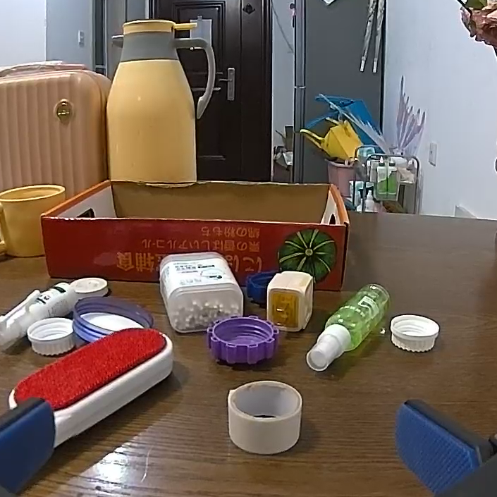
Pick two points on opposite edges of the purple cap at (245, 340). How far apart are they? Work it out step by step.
Physical size ≈ 5.2 cm
Edges: (207, 339), (277, 341)
Size in pixels = √((277 − 207)² + (341 − 339)²) = 70 px
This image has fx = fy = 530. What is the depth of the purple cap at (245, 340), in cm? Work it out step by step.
Depth = focal length × physical size ÷ size in pixels = 530 × 5.2 ÷ 70 = 39.4 cm
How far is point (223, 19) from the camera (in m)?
4.408
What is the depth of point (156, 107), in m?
0.731
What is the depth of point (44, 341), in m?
0.397
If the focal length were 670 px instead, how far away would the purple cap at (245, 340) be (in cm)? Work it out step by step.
Depth = focal length × physical size ÷ size in pixels = 670 × 5.2 ÷ 70 = 49.8 cm
